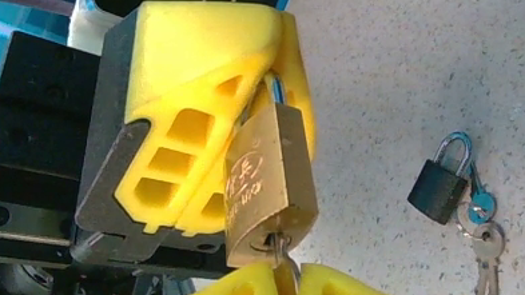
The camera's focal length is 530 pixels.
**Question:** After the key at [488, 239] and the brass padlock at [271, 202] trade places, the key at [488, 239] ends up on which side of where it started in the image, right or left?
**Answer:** left

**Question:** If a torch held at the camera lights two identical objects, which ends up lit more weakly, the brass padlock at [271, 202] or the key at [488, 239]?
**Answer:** the key

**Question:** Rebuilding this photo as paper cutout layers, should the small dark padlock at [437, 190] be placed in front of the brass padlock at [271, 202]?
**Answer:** no

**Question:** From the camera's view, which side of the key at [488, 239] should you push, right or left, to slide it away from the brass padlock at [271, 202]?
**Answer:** left

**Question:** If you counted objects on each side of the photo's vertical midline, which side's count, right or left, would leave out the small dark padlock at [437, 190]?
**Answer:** left

